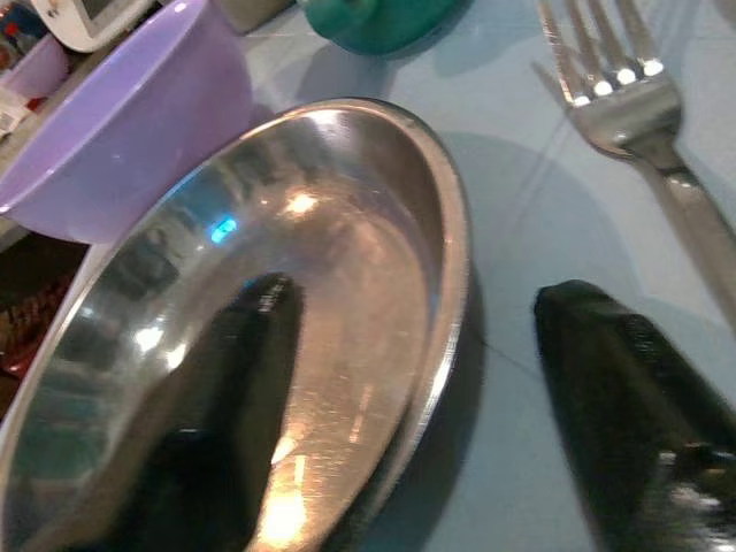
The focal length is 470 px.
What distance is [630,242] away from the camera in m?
0.10

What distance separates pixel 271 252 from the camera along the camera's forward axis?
0.18 meters

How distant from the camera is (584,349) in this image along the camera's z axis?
0.08 metres

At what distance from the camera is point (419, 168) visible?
0.392 ft

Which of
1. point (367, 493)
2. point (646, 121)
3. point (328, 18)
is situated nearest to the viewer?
point (367, 493)

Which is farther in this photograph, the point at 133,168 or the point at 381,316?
the point at 133,168

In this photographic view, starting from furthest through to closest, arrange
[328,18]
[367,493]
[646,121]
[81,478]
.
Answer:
[328,18] > [81,478] > [646,121] > [367,493]

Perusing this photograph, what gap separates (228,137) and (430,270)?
0.13m

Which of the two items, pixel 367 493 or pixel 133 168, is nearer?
pixel 367 493

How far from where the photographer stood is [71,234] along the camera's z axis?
197 mm

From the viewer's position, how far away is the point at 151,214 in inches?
7.19

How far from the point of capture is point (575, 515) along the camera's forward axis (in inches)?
3.15

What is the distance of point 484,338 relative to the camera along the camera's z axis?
0.11 metres

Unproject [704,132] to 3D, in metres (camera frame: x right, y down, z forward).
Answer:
(0.079, -0.032, 0.110)

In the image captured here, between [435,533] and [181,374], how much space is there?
0.06m

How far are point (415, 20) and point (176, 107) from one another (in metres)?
0.10

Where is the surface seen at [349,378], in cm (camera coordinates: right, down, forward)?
(-0.6, 3.0, 12.8)

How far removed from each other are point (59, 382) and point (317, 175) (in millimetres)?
121

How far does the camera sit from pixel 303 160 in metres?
0.17

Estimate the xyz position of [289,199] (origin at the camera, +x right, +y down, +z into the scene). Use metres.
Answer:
(-0.031, -0.027, 0.178)

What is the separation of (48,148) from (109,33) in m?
0.54

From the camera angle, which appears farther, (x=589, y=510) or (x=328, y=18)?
(x=328, y=18)

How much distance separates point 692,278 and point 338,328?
88 mm
